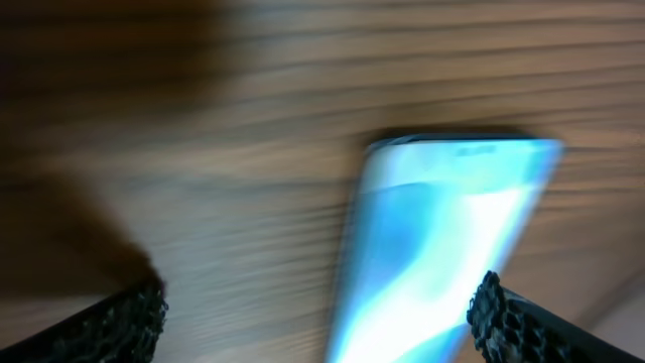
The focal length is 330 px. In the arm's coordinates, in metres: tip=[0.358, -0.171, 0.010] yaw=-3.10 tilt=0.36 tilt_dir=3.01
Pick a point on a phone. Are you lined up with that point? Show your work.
Phone: pixel (446, 196)
Going straight down, the gripper lands at: (300, 253)
Error right in the picture ≈ 0.052 m
Error up in the picture ≈ 0.016 m
Picture right, in the arm's axes = (cos(yaw), sin(yaw)) = (cos(-3.10), sin(-3.10)) = (-0.999, -0.042)
Picture up, in the arm's axes = (-sin(yaw), cos(yaw)) = (0.042, -0.999)
Move = error right × picture right + error up × picture up = 0.052 × (-0.999, -0.042) + 0.016 × (0.042, -0.999) = (-0.051, -0.018) m
Target = tip + move = (0.358, -0.171) + (-0.051, -0.018) = (0.307, -0.189) m
Length of the move = √((-0.051)² + (-0.018)²) = 0.054 m
Lined up (within 0.02 m)? 0.054 ≥ 0.02, so no
